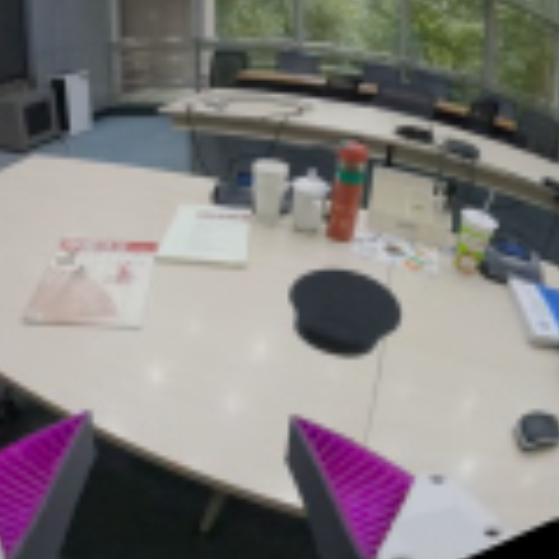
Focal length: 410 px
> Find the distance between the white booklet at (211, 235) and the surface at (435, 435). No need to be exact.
I get 61 centimetres.
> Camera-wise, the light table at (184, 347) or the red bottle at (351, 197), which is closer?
The closer one is the light table.
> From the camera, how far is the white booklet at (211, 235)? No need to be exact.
88 centimetres.
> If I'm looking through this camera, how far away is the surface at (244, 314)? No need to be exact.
Somewhere near 69 centimetres.
